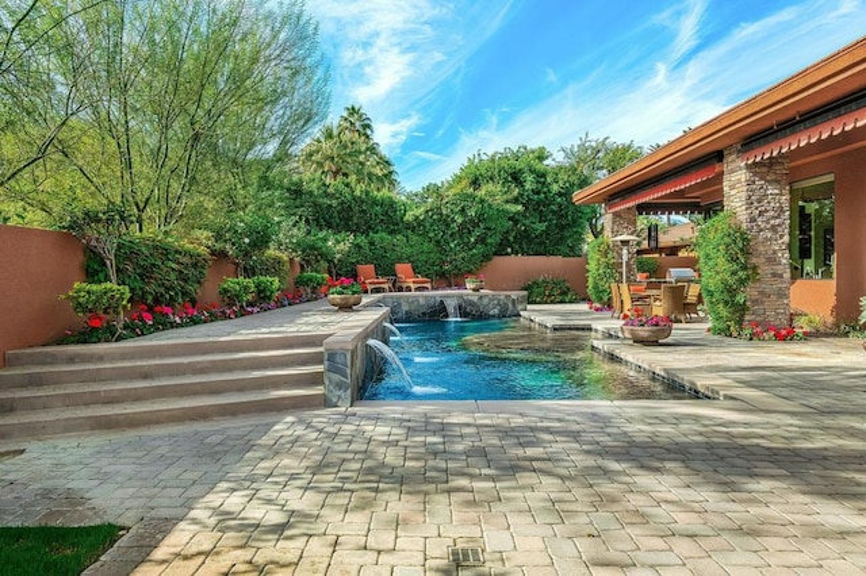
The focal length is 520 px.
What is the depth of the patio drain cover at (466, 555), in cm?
218.8
